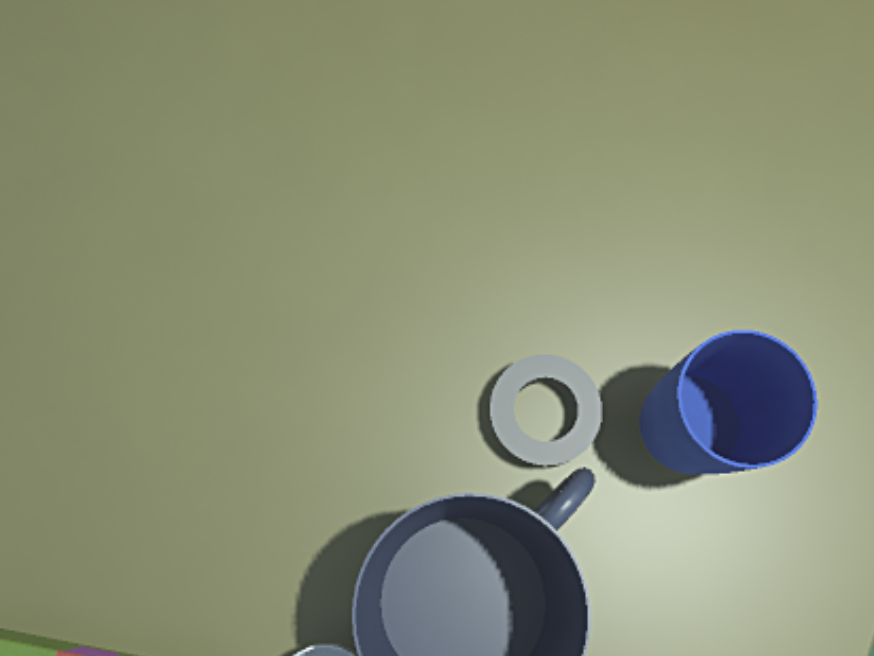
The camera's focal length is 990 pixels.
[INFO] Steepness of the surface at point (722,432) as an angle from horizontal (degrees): 0 degrees
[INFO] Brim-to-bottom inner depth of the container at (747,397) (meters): 0.090 m
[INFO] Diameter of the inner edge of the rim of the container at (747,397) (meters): 0.056 m
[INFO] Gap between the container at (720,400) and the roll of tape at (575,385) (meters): 0.021 m
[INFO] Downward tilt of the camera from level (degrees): 78 degrees
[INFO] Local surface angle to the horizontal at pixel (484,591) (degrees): 0 degrees
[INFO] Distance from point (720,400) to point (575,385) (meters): 0.078 m
